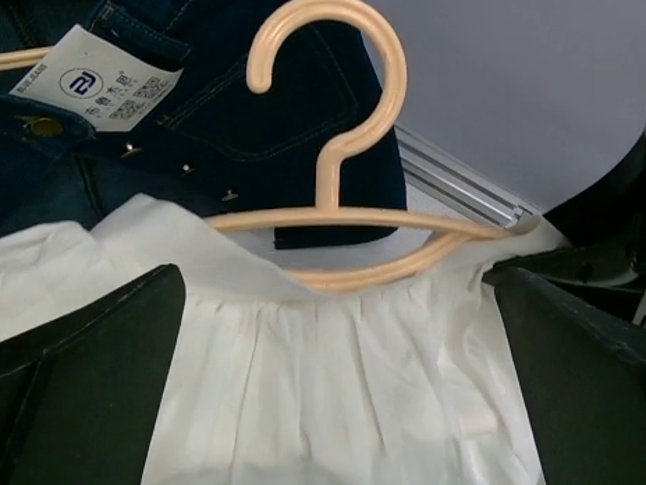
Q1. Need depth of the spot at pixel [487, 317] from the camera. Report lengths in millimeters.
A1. That's 279 millimeters.

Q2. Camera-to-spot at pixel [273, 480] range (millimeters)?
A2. Its depth is about 243 millimeters.

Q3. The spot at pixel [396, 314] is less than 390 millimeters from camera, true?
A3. yep

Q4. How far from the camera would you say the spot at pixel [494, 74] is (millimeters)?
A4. That's 606 millimeters.

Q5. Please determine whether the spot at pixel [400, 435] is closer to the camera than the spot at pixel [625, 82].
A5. yep

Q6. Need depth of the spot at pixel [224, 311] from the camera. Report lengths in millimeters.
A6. 259 millimeters or so.

